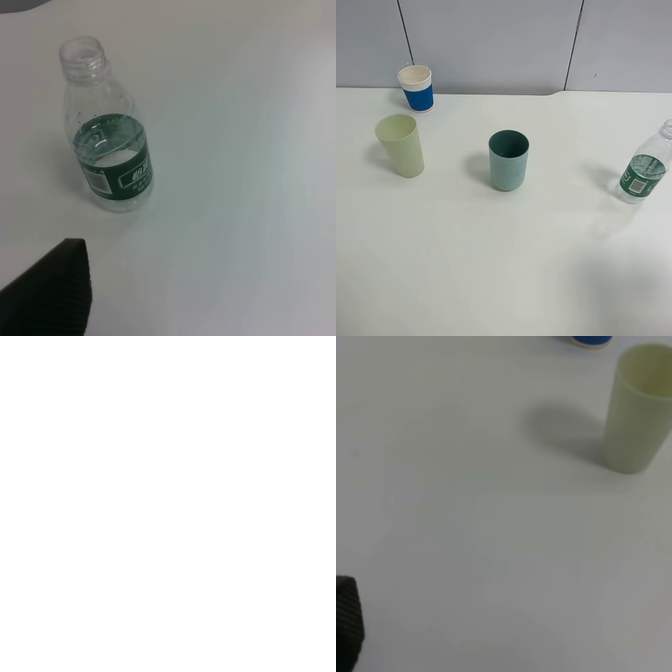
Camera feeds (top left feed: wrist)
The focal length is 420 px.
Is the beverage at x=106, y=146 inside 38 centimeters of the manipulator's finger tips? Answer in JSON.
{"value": true}
